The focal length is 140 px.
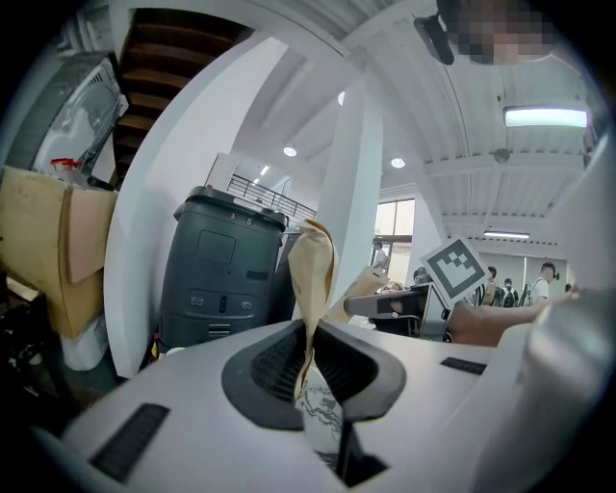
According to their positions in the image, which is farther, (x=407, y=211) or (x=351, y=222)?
(x=407, y=211)

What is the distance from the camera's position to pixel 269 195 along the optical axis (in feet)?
19.100

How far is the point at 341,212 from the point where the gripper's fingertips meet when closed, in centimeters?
56.7

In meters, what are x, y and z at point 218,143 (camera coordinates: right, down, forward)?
(-1.002, -1.178, 1.294)

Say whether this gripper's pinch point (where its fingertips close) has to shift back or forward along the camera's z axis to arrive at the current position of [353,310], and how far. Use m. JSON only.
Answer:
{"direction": "forward", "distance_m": 0.094}

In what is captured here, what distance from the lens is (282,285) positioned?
1070 mm

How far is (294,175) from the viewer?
5842 millimetres

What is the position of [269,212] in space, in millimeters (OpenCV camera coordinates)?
(-172, -162, 647)

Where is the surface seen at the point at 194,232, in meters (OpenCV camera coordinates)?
(-0.465, -0.062, 0.513)

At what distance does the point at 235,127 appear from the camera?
175.6 centimetres

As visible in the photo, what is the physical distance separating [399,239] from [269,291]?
5827 mm

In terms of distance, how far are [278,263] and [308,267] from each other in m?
1.126

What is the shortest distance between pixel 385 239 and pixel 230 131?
19.987 ft

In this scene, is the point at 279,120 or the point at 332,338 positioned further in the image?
the point at 279,120

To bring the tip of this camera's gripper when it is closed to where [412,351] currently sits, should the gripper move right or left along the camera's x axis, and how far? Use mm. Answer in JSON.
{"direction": "right", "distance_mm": 40}

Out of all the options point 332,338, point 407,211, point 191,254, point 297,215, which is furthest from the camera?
point 297,215

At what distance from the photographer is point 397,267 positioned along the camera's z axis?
16.382ft

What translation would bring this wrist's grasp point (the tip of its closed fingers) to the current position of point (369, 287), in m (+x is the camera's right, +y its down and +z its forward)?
(0.094, 0.012, 0.114)

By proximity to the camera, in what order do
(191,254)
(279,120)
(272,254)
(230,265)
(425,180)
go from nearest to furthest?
(191,254)
(230,265)
(272,254)
(425,180)
(279,120)

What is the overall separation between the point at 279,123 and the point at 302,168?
7.206 feet

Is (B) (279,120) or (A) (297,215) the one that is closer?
(B) (279,120)

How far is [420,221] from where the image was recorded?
442.5 centimetres

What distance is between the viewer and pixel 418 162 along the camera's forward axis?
58.40 inches

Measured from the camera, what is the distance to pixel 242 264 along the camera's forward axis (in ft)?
2.091

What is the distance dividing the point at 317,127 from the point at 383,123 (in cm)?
365.9

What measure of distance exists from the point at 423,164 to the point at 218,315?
9.144 ft

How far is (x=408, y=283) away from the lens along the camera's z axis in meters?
4.394
